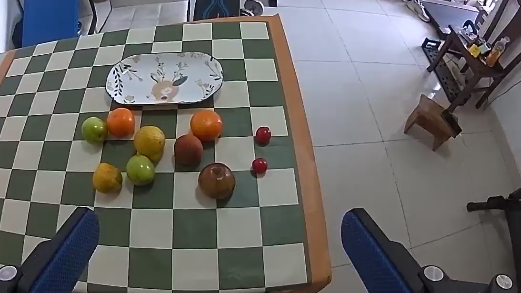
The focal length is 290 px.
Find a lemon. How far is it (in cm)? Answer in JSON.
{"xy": [148, 140], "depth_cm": 53.7}
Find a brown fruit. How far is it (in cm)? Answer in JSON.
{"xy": [215, 179], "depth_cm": 49.7}
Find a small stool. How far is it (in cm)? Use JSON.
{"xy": [429, 115], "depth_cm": 126.4}
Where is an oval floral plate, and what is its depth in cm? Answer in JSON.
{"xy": [169, 76], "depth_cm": 68.2}
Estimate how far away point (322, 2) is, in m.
2.086
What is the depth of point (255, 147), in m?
0.587
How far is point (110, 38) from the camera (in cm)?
77.3
